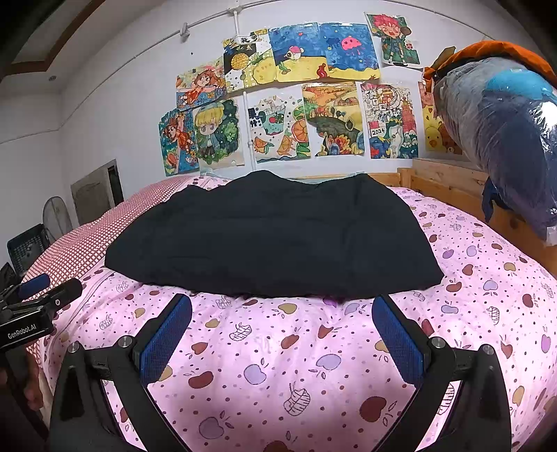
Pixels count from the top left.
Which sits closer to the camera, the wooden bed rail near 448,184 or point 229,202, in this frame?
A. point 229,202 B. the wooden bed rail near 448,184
A
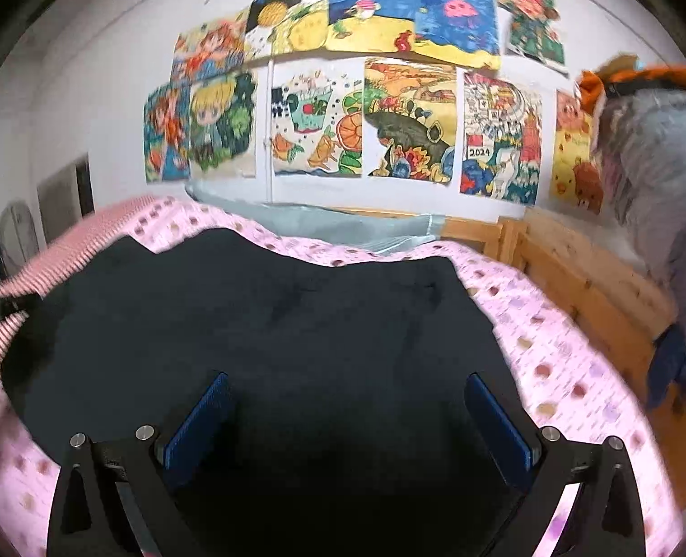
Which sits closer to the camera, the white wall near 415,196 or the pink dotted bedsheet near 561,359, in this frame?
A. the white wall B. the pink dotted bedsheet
B
